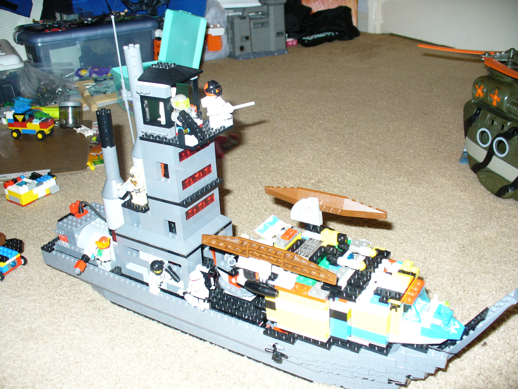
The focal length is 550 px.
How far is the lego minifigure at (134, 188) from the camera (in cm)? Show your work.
Endpoints: (134, 166), (135, 204)
Actual span ≈ 3.8 cm
Span in the image = sqrt((135 - 134)^2 + (204 - 166)^2) = 38 px
Distance = focal length * actual span / span in the image = 550 * 3.8 / 38 = 55.0 cm
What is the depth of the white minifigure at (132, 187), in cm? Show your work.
Endpoints: (134, 166), (134, 203)
Actual span ≈ 3.8 cm
Span in the image = 203 - 166 = 37 px
Distance = focal length * actual span / span in the image = 550 * 3.8 / 37 = 56.5 cm
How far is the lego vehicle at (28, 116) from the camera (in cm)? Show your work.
Endpoints: (5, 118), (53, 118)
Actual span ≈ 9.9 cm
Span in the image = 53 - 5 = 48 px
Distance = focal length * actual span / span in the image = 550 * 9.9 / 48 = 113.4 cm
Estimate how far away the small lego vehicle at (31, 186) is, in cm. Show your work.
Endpoints: (6, 196), (56, 177)
Actual span ≈ 8.6 cm
Span in the image = sqrt((56 - 6)^2 + (196 - 177)^2) = 53 px
Distance = focal length * actual span / span in the image = 550 * 8.6 / 53 = 89.2 cm
